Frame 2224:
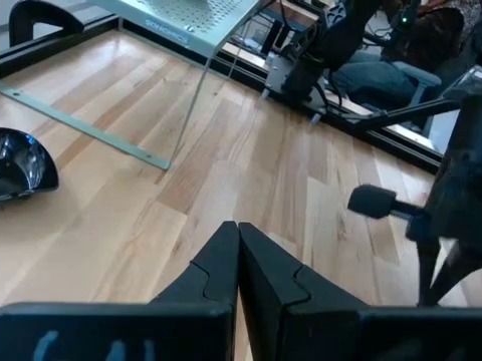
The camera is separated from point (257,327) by 0.078 m.
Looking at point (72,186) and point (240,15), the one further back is point (240,15).
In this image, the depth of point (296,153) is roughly 0.518 m.
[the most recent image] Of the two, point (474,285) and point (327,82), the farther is point (327,82).
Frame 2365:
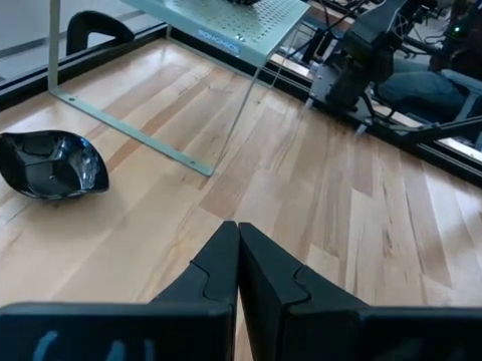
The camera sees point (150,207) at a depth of 0.311 m.
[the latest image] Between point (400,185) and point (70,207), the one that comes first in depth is point (70,207).
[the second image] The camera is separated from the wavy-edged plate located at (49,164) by 0.286 m.
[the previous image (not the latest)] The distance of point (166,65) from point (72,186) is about 0.333 m.
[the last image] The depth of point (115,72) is 0.464 m.
